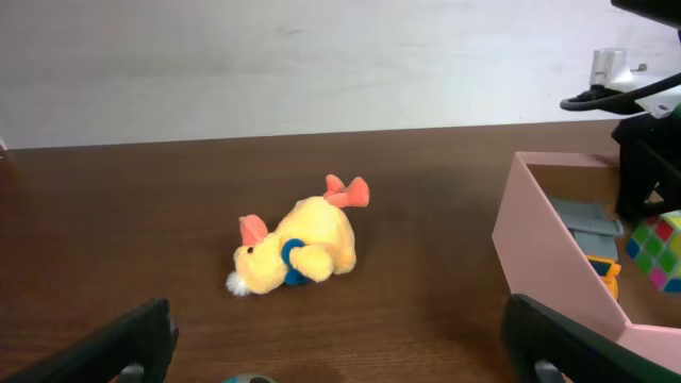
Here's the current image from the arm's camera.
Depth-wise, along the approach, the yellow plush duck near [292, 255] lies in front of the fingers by 17.1 centimetres.
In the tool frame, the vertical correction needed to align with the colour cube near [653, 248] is 10.8 centimetres down.
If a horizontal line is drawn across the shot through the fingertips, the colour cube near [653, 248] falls above it.
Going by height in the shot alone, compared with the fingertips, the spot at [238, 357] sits lower.
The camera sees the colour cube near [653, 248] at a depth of 30.7 centimetres.
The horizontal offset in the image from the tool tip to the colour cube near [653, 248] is 28.0 centimetres right.
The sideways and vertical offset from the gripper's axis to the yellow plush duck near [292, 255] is 4.3 centimetres left and 10.7 centimetres down.
